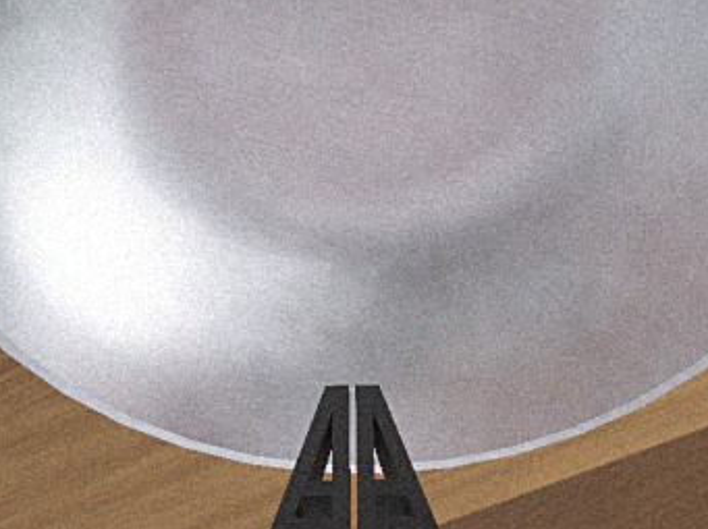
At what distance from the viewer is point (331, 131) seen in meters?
0.213

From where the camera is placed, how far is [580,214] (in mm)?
221

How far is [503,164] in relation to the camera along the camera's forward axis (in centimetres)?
22.0

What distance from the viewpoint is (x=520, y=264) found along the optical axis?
0.228m

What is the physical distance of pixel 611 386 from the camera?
21.8cm

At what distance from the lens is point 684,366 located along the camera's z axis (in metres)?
0.209

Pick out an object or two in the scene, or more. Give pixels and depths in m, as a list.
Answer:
- bowl [380,63]: 0.202 m

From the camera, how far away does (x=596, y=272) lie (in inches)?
8.72
